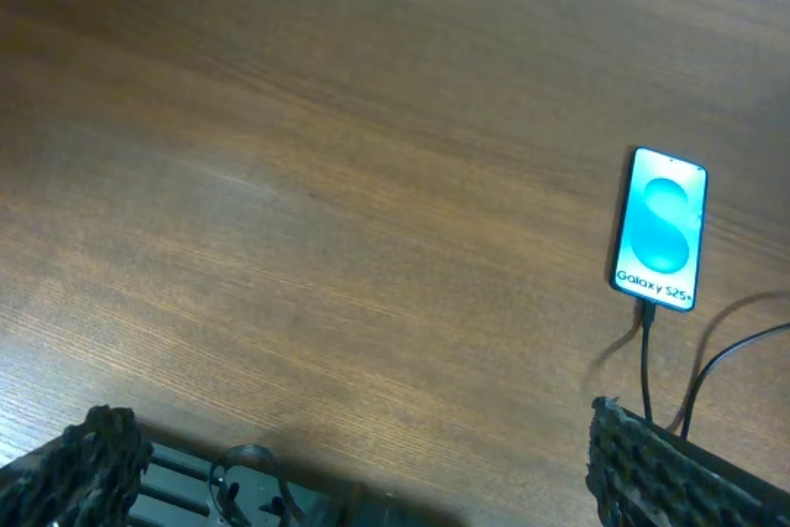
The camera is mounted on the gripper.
How wide is the phone seen at (656, 262), for grasping purposes in cm?
7.8

